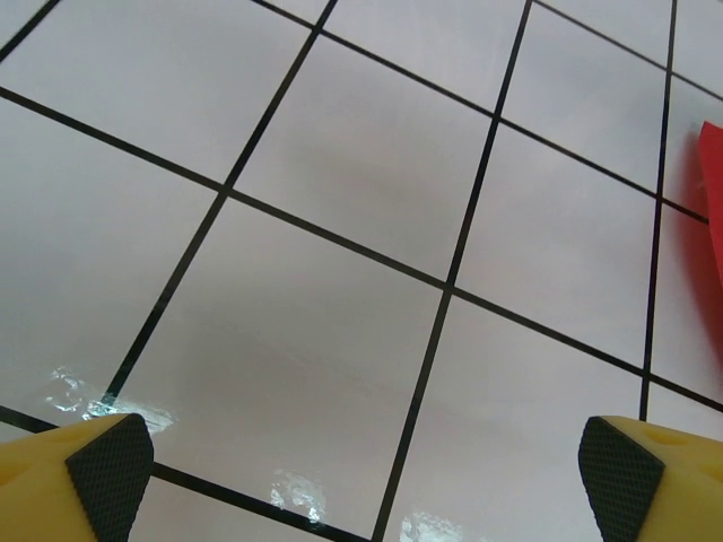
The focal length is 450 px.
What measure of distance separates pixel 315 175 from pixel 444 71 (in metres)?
0.096

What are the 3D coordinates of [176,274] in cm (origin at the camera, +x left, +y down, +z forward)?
(6.7, 0.0, 16.2)

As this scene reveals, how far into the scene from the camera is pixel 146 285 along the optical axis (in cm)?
15.8

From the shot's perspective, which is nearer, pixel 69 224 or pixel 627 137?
pixel 69 224

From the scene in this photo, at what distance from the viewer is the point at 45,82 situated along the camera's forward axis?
0.571 ft

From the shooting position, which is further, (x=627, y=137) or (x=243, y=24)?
(x=627, y=137)

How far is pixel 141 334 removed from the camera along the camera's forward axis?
0.501 feet

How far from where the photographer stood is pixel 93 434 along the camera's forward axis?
0.080 meters

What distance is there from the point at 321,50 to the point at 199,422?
174mm

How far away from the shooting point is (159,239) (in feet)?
0.541

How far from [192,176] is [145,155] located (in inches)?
0.78

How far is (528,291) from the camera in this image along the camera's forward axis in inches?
7.77

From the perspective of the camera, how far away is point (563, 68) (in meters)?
0.253

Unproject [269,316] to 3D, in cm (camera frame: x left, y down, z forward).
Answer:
(3.3, 1.6, 16.6)

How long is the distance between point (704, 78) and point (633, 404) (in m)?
0.228

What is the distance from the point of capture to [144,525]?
5.31 inches

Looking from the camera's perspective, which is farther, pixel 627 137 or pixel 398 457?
pixel 627 137

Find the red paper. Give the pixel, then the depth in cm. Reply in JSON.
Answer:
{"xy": [715, 226], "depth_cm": 23.0}
